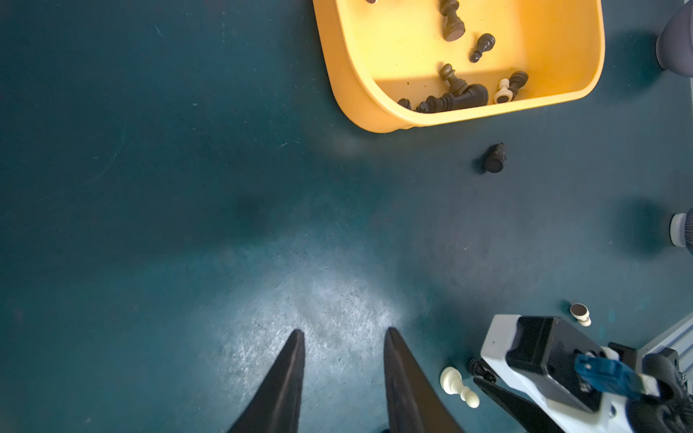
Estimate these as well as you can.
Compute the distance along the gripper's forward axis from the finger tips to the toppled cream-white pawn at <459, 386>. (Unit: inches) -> 2.5 inches
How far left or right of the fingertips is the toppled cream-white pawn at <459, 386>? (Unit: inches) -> 4.1 inches to the right
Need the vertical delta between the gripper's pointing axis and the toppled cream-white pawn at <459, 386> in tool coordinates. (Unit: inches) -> 5.5 inches down
